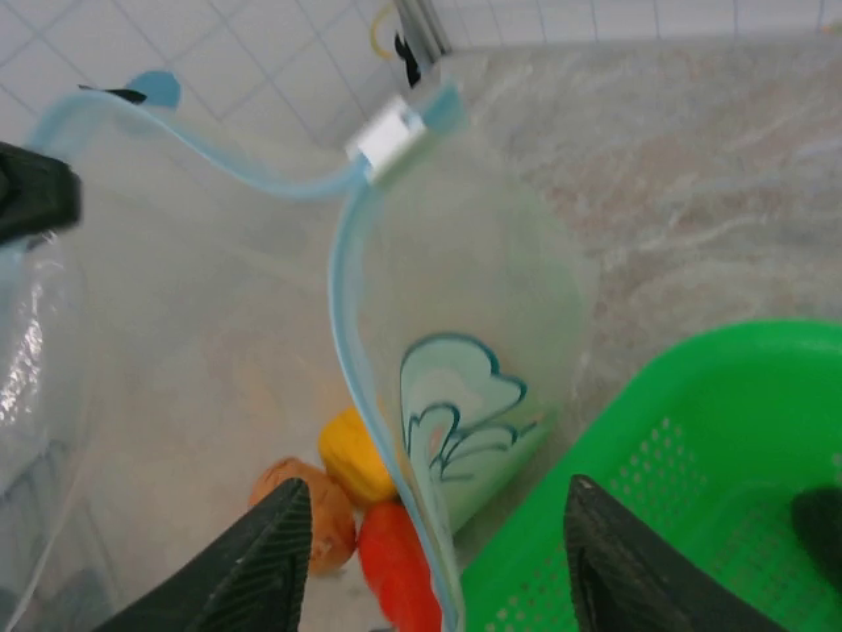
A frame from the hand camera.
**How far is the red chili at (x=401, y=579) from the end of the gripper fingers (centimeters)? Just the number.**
13.9

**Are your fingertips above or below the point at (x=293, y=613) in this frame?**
above

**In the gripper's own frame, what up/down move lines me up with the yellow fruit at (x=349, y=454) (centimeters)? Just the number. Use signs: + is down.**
12.4

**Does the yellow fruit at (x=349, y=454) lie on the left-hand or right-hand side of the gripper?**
left

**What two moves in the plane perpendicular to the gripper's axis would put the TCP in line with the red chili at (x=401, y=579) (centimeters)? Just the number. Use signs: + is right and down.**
[-1.3, 11.8]

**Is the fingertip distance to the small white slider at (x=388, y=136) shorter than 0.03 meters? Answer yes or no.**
no

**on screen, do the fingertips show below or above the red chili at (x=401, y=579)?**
above

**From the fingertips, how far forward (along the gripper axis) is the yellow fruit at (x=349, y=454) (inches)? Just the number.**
6.1

